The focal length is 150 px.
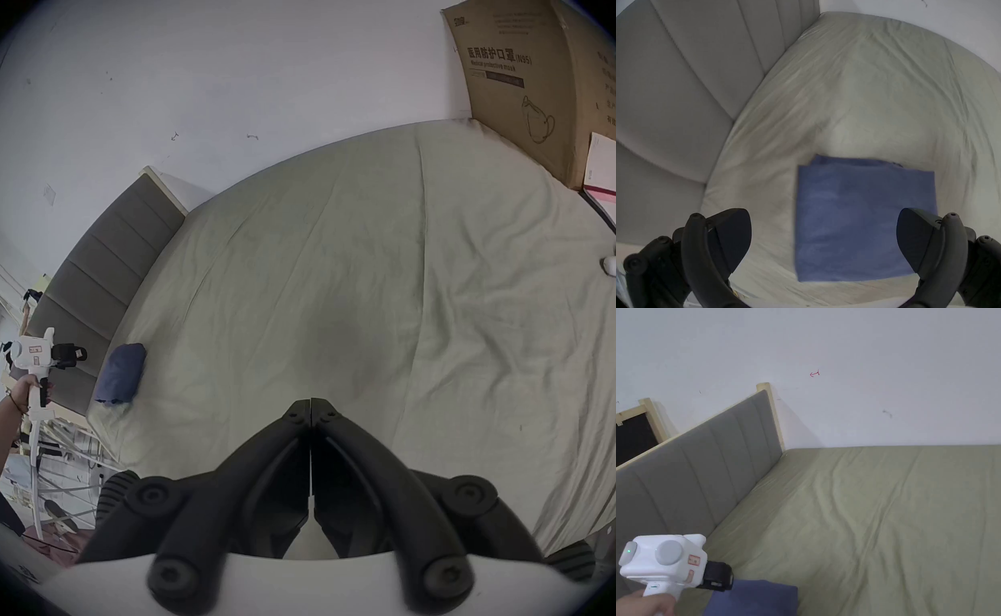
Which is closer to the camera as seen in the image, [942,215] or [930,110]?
[942,215]

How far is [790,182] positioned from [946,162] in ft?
0.961

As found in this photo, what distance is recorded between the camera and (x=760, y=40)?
0.266m

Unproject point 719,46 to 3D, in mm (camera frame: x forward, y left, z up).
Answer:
(182, 164, 184)

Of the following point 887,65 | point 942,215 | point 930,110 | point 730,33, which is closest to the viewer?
point 942,215

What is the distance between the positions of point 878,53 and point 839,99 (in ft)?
0.792

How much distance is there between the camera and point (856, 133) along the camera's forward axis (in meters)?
0.245

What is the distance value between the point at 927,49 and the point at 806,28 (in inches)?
19.24

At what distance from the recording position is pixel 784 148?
258mm

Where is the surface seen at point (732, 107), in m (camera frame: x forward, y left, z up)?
(0.279, 0.164, 0.097)

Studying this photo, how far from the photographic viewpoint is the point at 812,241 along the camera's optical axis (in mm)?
210

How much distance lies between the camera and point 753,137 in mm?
279

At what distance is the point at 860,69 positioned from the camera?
1.012ft

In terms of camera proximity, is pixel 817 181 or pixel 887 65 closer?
pixel 817 181

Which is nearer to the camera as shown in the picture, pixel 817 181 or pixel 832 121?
pixel 817 181

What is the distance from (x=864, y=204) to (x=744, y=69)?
34.7cm

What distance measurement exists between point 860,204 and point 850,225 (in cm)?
3.7

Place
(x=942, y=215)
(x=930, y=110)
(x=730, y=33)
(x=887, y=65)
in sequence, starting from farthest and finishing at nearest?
(x=887, y=65)
(x=930, y=110)
(x=730, y=33)
(x=942, y=215)

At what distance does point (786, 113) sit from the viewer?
0.938ft

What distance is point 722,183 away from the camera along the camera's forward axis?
0.886ft

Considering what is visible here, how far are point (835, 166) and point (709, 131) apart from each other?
0.247m

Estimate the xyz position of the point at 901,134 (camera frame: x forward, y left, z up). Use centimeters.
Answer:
(22.9, -16.9, 3.3)

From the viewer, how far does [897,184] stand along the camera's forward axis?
0.669 feet
